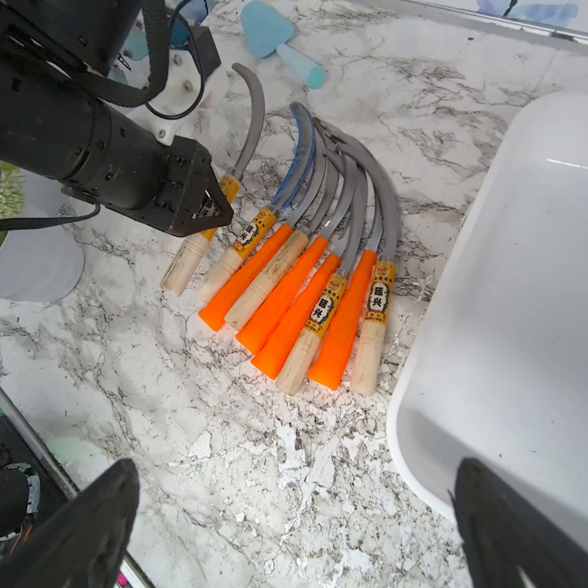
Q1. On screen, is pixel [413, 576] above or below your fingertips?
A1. below

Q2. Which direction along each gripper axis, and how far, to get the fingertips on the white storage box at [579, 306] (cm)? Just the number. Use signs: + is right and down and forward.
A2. 26.6, 5.8, 20.4

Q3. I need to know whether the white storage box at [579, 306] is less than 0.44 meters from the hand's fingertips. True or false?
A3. true

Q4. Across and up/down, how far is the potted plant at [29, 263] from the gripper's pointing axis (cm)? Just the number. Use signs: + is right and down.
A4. -29.9, 5.4

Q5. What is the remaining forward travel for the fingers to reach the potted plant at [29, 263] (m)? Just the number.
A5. 0.287

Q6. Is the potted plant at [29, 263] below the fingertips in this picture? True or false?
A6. false

